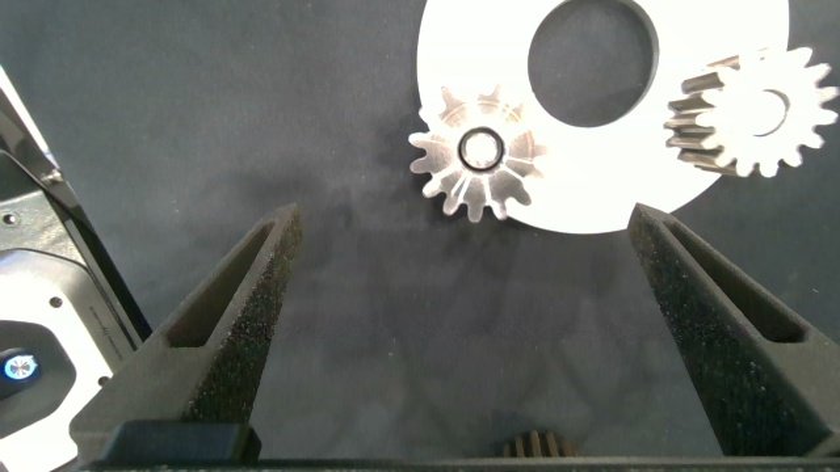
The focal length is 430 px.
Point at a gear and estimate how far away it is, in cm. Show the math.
Location: (751, 113)
Edges: (748, 55), (756, 166)
Span in pixels = sqrt((756 - 748)^2 + (166 - 55)^2) = 111 px
Real span: about 3.6 cm
Distance from the camera = focal length * real span / span in pixels = 430 * 3.6 / 111 = 13.9 cm
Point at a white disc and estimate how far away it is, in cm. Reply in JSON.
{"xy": [610, 168], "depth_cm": 17.3}
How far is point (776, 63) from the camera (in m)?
0.132
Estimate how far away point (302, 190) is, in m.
0.194
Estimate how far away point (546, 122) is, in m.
0.173
